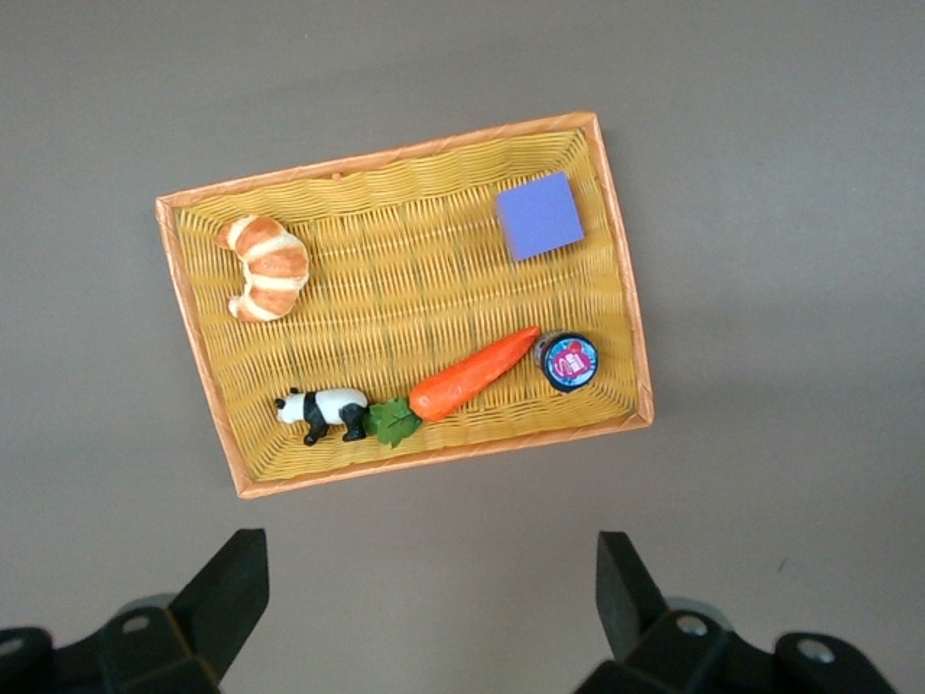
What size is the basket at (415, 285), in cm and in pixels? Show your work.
True size: about 39.6 cm
Edge pixels: (193, 352), (628, 264)
Apparent size = sqrt((628 - 193)^2 + (352 - 264)^2) = 444 px
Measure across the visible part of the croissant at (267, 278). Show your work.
True size: about 9.6 cm
Edge pixels: (254, 216), (276, 319)
Apparent size = sqrt((276 - 254)^2 + (319 - 216)^2) = 105 px
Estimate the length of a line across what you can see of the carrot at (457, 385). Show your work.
True size: about 12.6 cm
Edge pixels: (413, 410), (529, 347)
Apparent size = sqrt((529 - 413)^2 + (410 - 347)^2) = 132 px
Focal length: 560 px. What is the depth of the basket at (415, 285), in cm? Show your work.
Depth = focal length * true size / apparent size = 560 * 39.6 / 444 = 49.9 cm
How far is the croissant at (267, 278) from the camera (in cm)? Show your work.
Depth = focal length * true size / apparent size = 560 * 9.6 / 105 = 51.2 cm
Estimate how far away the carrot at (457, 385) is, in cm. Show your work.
Depth = focal length * true size / apparent size = 560 * 12.6 / 132 = 53.5 cm
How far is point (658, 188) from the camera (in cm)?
54.3
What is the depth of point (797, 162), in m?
0.539
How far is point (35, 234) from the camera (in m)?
0.554
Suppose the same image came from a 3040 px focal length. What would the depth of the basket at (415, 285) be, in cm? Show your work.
Depth = focal length * true size / apparent size = 3040 * 39.6 / 444 = 271.1 cm
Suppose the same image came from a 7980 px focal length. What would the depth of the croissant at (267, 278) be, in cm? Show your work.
Depth = focal length * true size / apparent size = 7980 * 9.6 / 105 = 729.6 cm
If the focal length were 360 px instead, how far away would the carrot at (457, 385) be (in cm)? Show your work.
Depth = focal length * true size / apparent size = 360 * 12.6 / 132 = 34.4 cm
